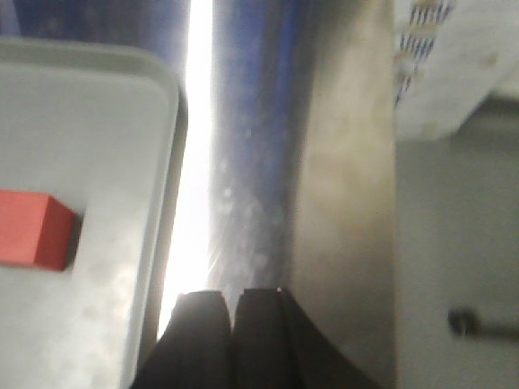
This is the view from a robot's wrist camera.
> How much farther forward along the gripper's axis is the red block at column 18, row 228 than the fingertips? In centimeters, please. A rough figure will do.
It's 9 cm.
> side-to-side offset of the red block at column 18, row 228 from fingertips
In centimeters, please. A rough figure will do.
10 cm to the left, approximately.
